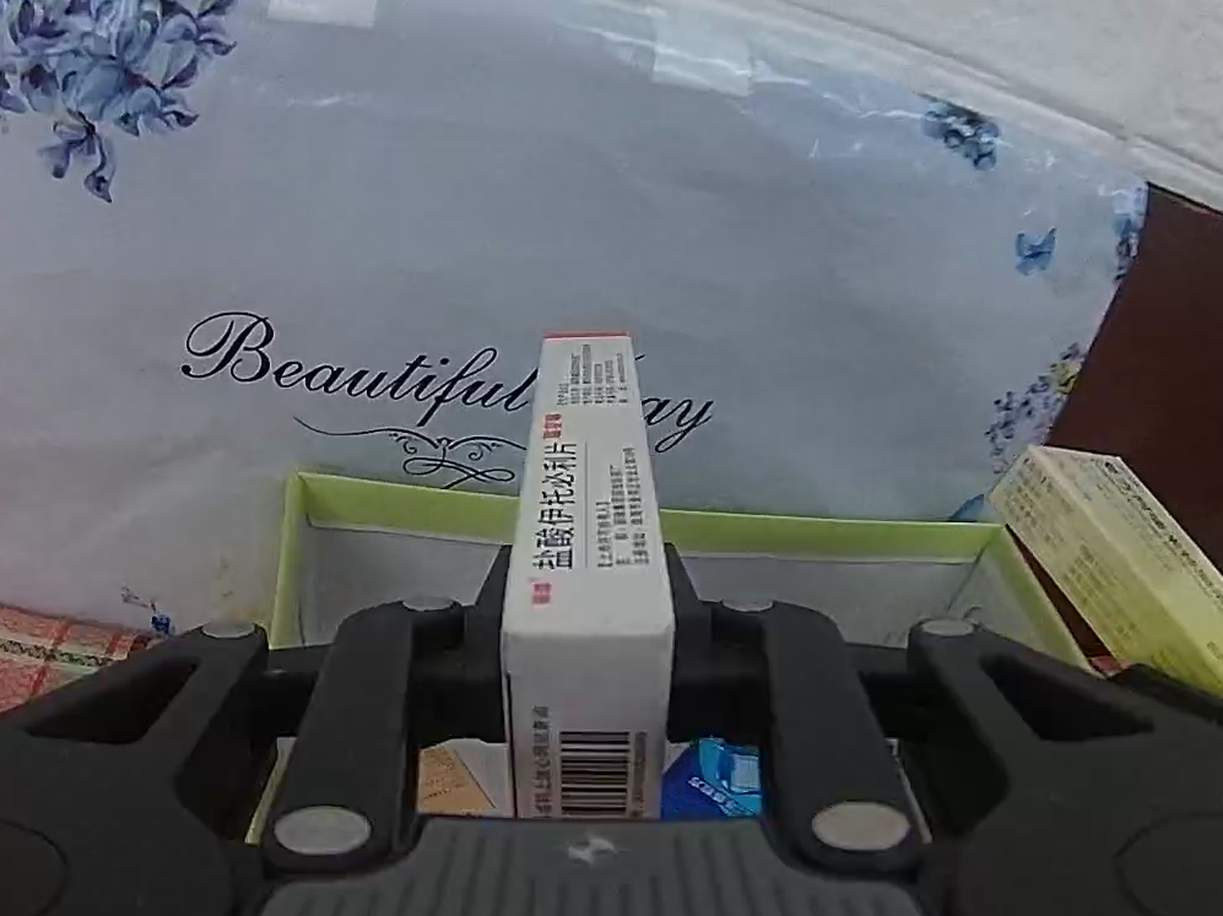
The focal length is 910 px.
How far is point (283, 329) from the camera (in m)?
0.271
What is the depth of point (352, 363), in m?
0.280
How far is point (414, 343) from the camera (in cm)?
28.0
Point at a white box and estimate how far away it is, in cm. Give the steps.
Position in the image: (588, 557)
Edges: (508, 572), (669, 581)
Apparent size = sqrt((669 - 508)^2 + (581 - 572)^2) = 161 px
True size ≈ 1.8 cm
Depth = focal length * true size / apparent size = 910 * 1.8 / 161 = 10.2 cm
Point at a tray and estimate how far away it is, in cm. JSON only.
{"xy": [477, 500], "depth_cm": 30.1}
